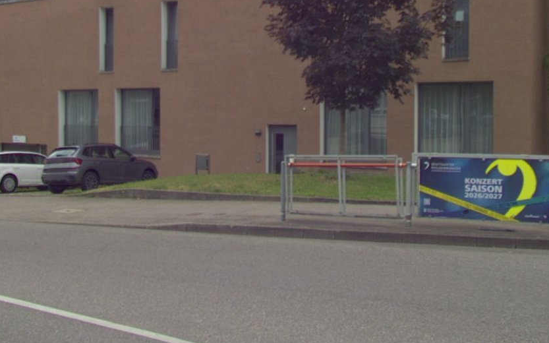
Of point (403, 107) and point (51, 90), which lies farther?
point (51, 90)

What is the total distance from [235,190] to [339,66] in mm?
3591

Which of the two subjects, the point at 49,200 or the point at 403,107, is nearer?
the point at 49,200

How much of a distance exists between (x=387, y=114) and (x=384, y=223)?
11.7 m

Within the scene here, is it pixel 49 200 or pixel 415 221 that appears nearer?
pixel 415 221

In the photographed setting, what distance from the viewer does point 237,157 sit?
23418 mm

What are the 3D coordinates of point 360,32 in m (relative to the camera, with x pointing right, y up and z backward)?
(1.90, 3.02, -14.77)

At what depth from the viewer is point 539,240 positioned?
30.3 ft

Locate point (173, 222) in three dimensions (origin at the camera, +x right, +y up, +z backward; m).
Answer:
(-1.78, -0.86, -11.49)

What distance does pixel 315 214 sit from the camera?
11274 mm

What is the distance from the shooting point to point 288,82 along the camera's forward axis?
22322 mm

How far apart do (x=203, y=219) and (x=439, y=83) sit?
11912 mm

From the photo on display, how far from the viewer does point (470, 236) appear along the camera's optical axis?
940cm

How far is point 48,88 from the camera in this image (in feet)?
89.3

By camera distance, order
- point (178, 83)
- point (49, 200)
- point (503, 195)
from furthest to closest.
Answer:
point (178, 83) > point (49, 200) > point (503, 195)

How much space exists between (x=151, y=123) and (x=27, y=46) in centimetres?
715

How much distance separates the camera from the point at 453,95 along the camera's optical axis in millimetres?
20687

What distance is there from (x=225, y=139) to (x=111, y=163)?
4559 millimetres

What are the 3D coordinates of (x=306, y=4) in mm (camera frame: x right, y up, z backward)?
(765, 3991, -16080)

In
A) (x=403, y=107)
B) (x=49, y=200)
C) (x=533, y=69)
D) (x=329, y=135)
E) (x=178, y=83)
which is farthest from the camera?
(x=178, y=83)

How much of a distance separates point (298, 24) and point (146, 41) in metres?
11.8

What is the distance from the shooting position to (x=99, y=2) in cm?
2560

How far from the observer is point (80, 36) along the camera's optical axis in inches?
1028
